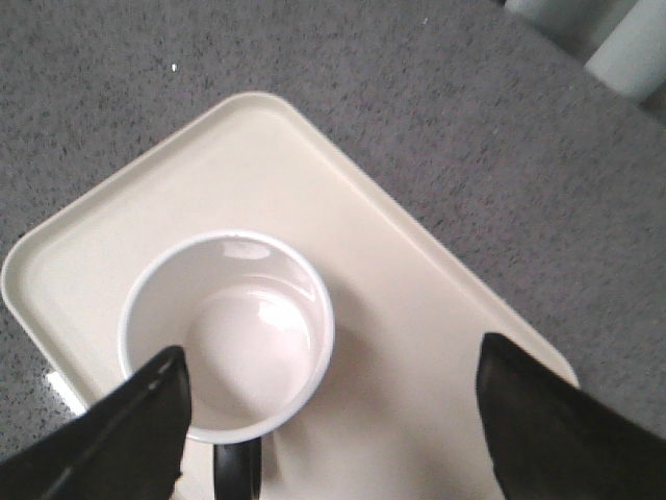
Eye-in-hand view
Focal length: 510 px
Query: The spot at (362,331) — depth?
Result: 32 cm
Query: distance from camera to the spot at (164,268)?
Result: 24 cm
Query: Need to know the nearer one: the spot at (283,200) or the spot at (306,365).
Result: The spot at (306,365)
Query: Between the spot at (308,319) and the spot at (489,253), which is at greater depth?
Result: The spot at (489,253)
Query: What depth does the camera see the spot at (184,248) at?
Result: 24 cm
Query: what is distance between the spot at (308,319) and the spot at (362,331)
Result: 4 cm
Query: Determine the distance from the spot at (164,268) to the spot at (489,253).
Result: 21 cm
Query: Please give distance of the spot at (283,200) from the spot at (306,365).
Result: 11 cm
